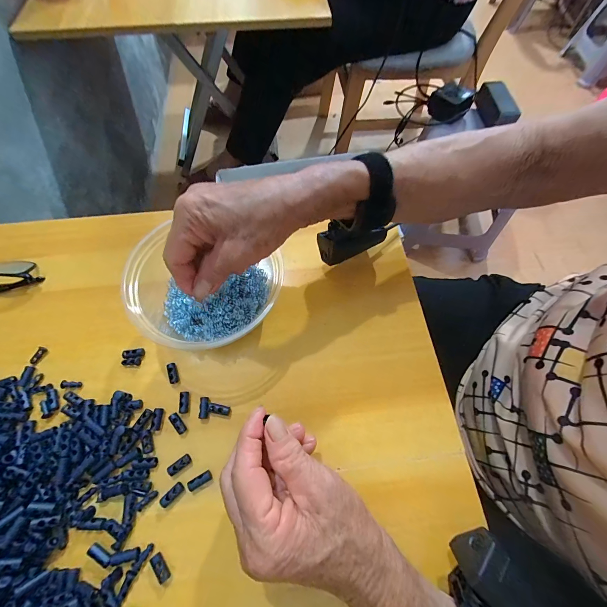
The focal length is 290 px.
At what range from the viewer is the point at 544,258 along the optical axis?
0.880 m

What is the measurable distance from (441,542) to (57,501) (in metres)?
0.297

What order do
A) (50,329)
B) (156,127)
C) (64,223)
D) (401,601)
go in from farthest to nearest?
1. (156,127)
2. (64,223)
3. (50,329)
4. (401,601)

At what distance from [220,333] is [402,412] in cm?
18.1

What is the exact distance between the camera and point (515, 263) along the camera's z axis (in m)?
0.910

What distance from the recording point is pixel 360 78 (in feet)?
2.562

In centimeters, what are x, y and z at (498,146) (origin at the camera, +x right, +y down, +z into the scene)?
(16.0, -12.9, 23.5)

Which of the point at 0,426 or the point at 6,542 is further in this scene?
the point at 0,426

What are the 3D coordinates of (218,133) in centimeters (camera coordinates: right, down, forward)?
(-35.2, -70.9, 119.8)

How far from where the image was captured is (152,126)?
1.193 m

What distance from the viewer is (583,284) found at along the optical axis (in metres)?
0.278

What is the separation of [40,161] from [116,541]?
734 mm

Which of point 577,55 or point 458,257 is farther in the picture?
point 577,55

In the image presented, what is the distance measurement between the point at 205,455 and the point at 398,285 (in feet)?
0.812

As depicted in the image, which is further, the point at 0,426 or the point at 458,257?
the point at 458,257

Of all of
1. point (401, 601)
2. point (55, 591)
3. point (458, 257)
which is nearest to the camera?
point (401, 601)

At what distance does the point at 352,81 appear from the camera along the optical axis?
0.794 m

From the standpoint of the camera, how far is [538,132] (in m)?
0.228

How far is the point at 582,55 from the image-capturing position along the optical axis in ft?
4.248

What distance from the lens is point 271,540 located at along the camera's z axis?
0.523 feet

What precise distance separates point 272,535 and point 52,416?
22.3 cm

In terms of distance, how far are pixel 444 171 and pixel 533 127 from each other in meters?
0.079

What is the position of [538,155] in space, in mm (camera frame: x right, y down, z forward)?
(188, -118, 229)
